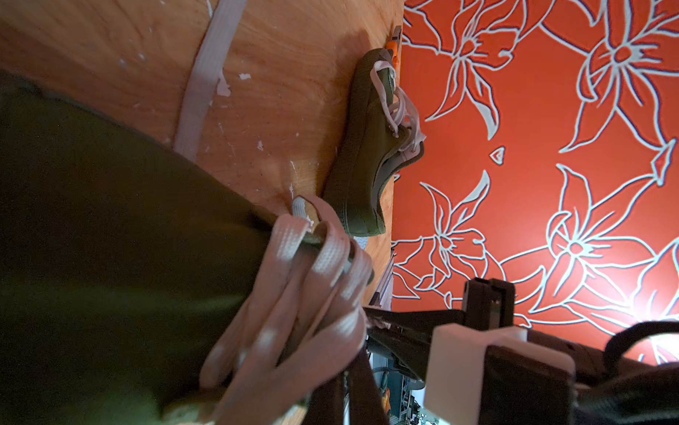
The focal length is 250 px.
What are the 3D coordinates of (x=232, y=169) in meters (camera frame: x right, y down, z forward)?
(-0.069, -0.027, 0.162)

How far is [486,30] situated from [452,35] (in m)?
0.077

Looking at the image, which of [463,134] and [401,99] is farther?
[463,134]

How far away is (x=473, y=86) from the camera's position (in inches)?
24.12

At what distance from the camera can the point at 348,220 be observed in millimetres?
262

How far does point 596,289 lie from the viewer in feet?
1.969

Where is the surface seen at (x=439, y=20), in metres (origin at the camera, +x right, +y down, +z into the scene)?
(0.256, -0.461, 0.613)

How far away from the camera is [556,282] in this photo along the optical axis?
631 mm

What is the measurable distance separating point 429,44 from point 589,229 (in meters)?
0.585

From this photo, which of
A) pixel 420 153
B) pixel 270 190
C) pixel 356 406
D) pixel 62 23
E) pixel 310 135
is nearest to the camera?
pixel 356 406

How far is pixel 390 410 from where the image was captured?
0.849 metres

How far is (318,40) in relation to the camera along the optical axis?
0.241 m

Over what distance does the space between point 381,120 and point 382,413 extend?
0.886 feet

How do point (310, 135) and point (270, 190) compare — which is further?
point (310, 135)

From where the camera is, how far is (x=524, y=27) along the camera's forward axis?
54.7 centimetres

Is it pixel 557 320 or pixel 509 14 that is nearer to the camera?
pixel 509 14

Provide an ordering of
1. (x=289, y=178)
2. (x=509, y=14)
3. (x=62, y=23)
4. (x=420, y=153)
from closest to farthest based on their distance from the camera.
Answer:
(x=62, y=23) → (x=289, y=178) → (x=420, y=153) → (x=509, y=14)

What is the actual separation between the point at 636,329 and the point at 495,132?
0.615m

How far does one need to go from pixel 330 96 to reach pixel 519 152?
566 millimetres

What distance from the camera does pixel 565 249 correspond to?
1.992 feet

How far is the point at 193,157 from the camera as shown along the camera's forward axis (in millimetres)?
136

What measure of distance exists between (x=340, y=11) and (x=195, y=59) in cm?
21.4

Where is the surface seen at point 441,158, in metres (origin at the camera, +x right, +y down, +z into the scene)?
(0.286, -0.143, 0.680)
